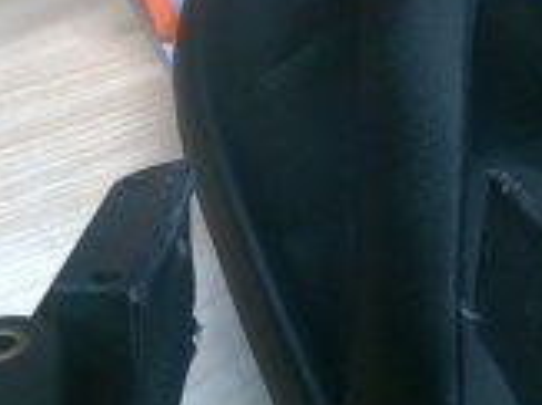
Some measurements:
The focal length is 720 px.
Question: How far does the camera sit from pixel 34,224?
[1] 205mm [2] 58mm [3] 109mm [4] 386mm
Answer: [1] 205mm

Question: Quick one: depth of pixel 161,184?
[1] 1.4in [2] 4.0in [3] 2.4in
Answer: [2] 4.0in

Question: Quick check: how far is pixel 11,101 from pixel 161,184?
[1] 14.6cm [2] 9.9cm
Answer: [1] 14.6cm

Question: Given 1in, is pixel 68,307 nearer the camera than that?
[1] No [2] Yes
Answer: [1] No

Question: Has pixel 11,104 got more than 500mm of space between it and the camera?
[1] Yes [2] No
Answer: [2] No

